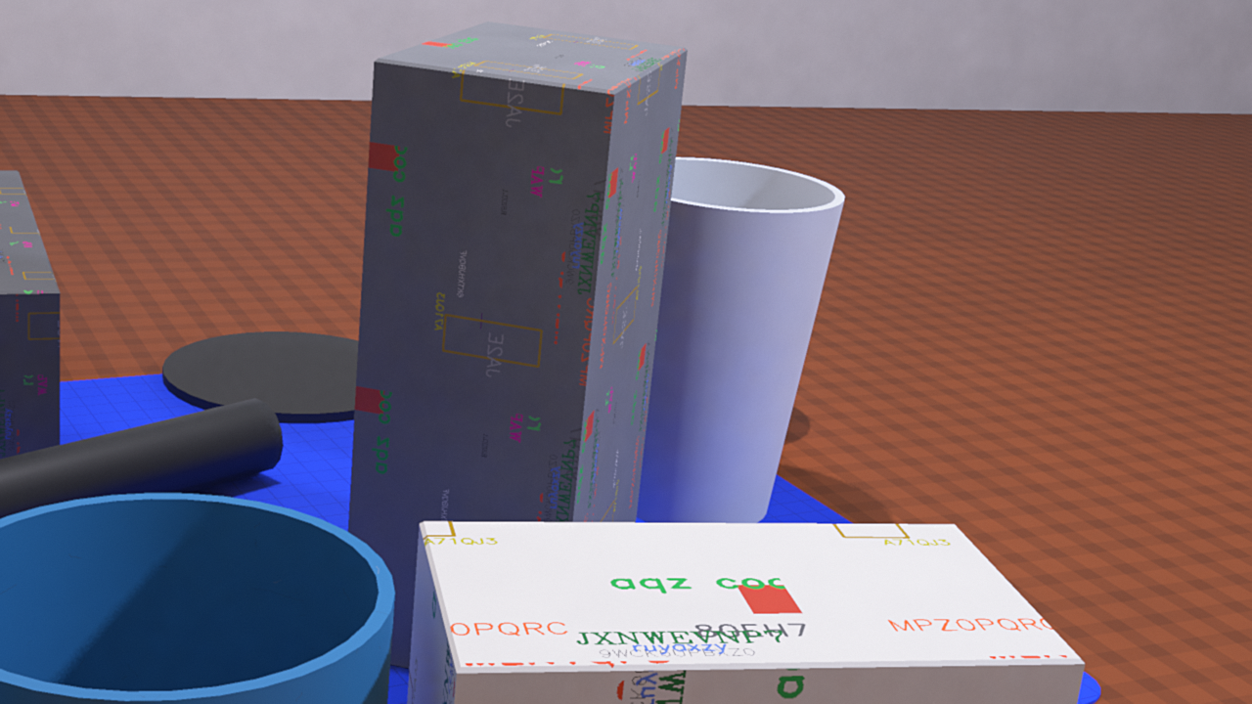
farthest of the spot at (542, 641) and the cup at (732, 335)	cup at (732, 335)
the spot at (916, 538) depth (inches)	15.0
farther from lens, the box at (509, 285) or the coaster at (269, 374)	coaster
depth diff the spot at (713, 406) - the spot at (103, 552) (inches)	7.9
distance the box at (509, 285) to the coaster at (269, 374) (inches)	10.4
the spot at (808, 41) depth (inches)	56.0
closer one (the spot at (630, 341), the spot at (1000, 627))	spot at (1000, 627)
